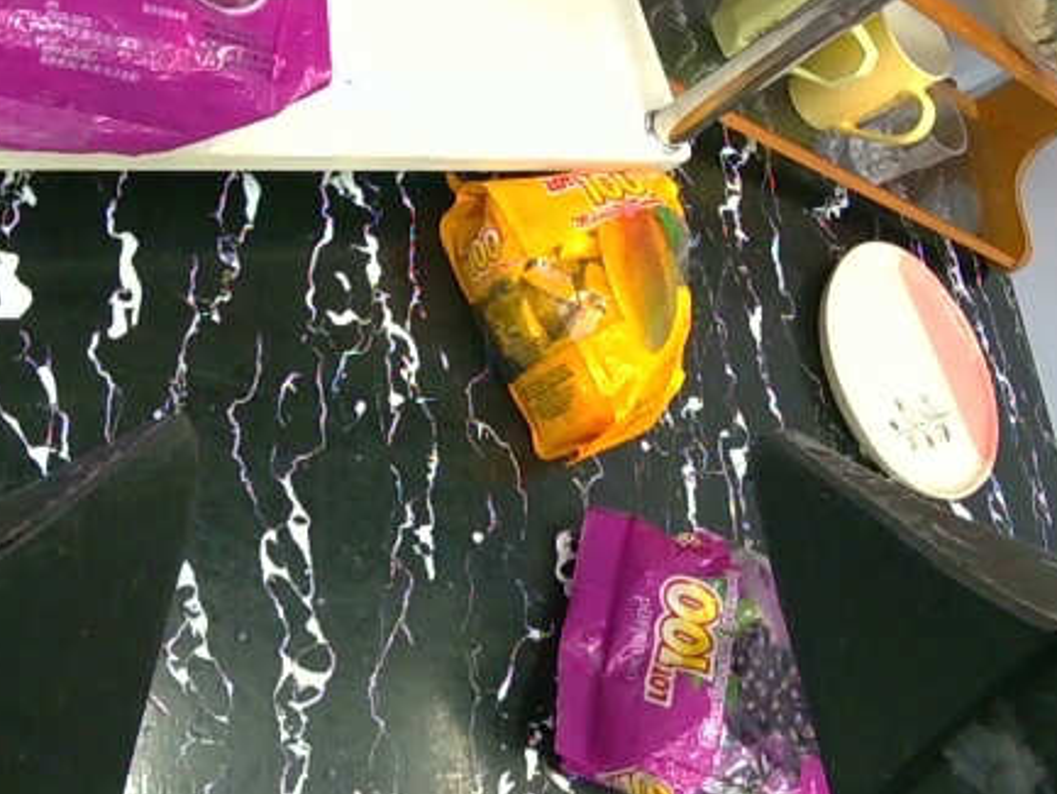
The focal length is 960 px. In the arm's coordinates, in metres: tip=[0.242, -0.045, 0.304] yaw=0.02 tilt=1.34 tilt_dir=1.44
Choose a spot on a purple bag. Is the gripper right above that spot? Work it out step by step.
Purple bag: at (699, 699)
Going straight down, the gripper lands at: (80, 621)
Offset right in the picture ≈ 0.268 m
Offset up in the picture ≈ -0.021 m
Picture right, in the arm's axes = (cos(yaw), sin(yaw)) = (cos(0.02), sin(0.02)) = (1.000, 0.020)
Picture up, in the arm's axes = (-sin(yaw), cos(yaw)) = (-0.020, 1.000)
Move = offset right × picture right + offset up × picture up = 0.268 × (1.000, 0.020) + (-0.021) × (-0.020, 1.000) = (0.268, -0.016) m
New position = tip + move = (0.242, -0.045) + (0.268, -0.016) = (0.510, -0.061) m
Length of the move = √(0.268² + (-0.016)²) = 0.268 m
Lined up (within 0.02 m)? 0.268 ≥ 0.02, so no
